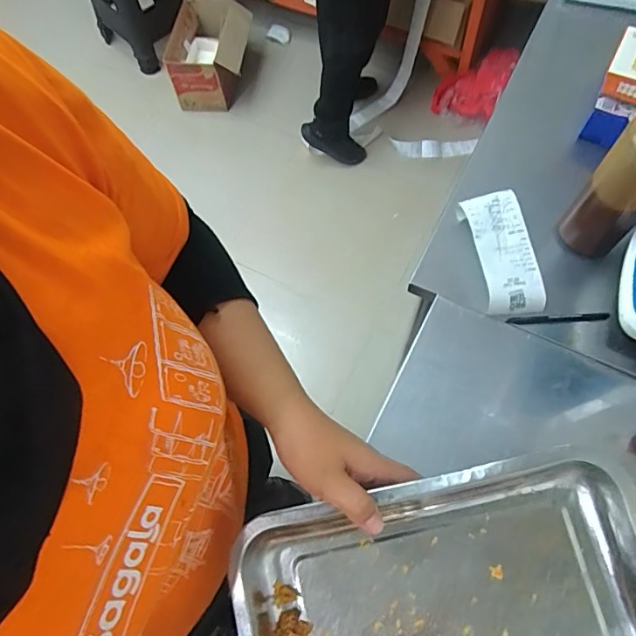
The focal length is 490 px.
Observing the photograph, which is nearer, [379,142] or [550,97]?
[550,97]

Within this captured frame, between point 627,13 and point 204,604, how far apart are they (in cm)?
113.9

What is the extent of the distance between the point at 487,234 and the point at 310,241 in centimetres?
120.2

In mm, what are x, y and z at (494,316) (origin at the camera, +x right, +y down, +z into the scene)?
(247, -2, 678)

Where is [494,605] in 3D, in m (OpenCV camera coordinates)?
(0.137, 0.223, 0.376)

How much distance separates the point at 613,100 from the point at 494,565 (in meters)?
0.708

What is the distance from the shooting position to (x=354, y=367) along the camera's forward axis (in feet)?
4.829

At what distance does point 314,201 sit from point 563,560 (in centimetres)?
156.7

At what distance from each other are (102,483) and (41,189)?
0.157 m

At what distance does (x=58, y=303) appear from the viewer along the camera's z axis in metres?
0.249

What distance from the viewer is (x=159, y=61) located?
186.5cm

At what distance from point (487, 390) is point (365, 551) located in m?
0.315

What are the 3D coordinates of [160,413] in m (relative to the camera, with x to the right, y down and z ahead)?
(-0.095, 0.058, 0.293)

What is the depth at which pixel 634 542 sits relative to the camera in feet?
1.142

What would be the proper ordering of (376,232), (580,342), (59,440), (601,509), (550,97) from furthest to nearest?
(376,232)
(550,97)
(580,342)
(601,509)
(59,440)

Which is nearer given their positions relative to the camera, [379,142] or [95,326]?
[95,326]

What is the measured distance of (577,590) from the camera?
36.7 cm

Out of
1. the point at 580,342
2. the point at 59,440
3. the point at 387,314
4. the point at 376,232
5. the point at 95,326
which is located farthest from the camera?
the point at 376,232

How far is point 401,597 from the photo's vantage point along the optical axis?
386mm

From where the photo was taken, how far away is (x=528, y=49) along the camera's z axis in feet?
3.268

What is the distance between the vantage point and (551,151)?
2.741 ft

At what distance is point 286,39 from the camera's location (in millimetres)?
1845

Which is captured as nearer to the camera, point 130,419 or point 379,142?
point 130,419
